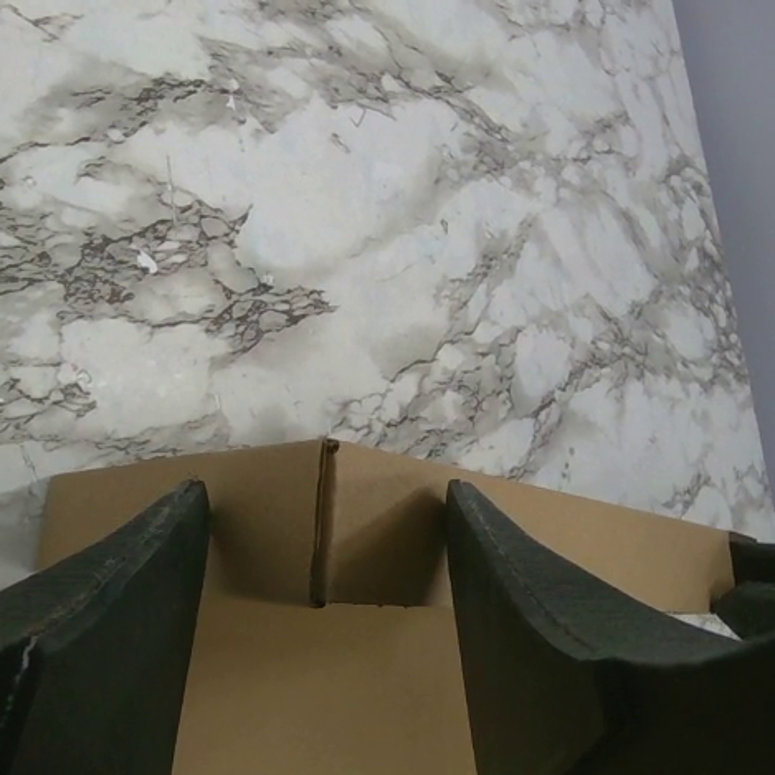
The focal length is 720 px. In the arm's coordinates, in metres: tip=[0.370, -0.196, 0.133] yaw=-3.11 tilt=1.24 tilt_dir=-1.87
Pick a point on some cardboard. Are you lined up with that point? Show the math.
Cardboard: pixel (341, 491)
Where the gripper would land, going straight down: (325, 495)
Offset right in the picture ≈ -0.012 m (as if seen from straight overhead; perspective puts the point's pixel right of the landing spot)
Offset up in the picture ≈ -0.002 m
Picture right, in the arm's axes = (cos(yaw), sin(yaw)) = (cos(-3.11), sin(-3.11)) = (-1.000, -0.032)
Picture up, in the arm's axes = (-sin(yaw), cos(yaw)) = (0.032, -1.000)
Move = offset right · picture right + offset up · picture up = -0.012 · (-1.000, -0.032) + (-0.002) · (0.032, -1.000) = (0.012, 0.002) m
New position = tip + move = (0.370, -0.196) + (0.012, 0.002) = (0.382, -0.194) m
Distance to move = √(0.012² + 0.002²) = 0.012 m
Lined up (within 0.02 m)? 0.012 < 0.02, so yes
